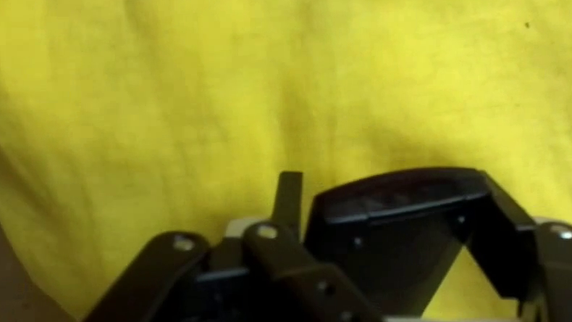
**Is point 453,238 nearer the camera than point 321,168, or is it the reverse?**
Point 453,238.

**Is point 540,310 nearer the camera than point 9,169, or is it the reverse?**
Point 540,310.

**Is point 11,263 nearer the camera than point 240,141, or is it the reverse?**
Point 240,141.

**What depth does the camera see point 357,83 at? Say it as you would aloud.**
One hundred eighty-five millimetres.

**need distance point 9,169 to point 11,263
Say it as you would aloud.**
One hundred seventy millimetres.

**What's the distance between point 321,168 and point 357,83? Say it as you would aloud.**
Thirty-two millimetres.

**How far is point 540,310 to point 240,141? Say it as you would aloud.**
One hundred seven millimetres.

